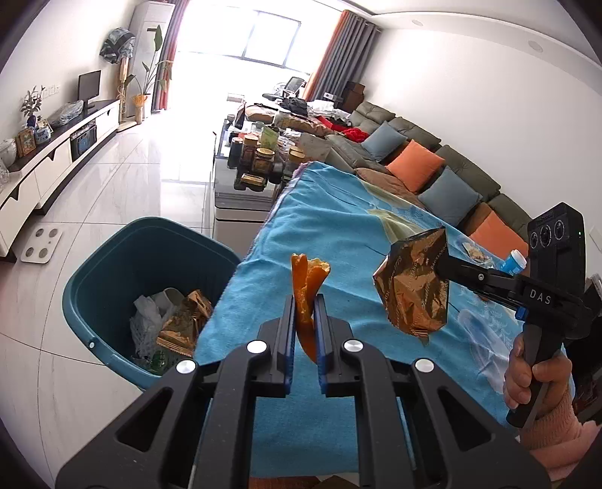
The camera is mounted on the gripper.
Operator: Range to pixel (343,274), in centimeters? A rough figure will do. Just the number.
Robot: 23
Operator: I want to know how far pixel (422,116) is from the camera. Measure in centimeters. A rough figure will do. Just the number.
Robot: 199
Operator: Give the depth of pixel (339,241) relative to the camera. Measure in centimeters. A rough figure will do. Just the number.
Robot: 27
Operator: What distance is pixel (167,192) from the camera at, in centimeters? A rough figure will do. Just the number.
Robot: 135
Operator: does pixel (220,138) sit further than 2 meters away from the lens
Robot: no
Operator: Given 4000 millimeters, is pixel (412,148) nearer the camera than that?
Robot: yes
